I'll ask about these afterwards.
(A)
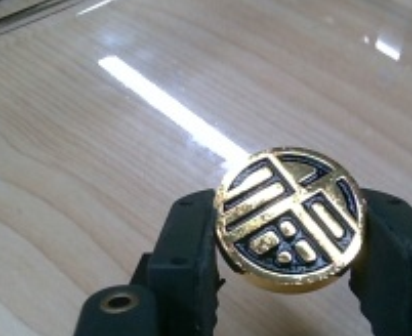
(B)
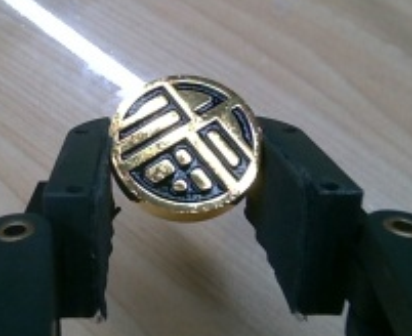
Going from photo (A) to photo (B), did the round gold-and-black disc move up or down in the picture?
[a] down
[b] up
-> [b]
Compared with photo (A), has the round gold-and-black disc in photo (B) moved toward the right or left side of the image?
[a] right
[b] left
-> [b]
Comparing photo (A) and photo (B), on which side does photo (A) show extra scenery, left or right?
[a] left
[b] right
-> [a]
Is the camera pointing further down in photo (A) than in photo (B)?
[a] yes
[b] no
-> [b]
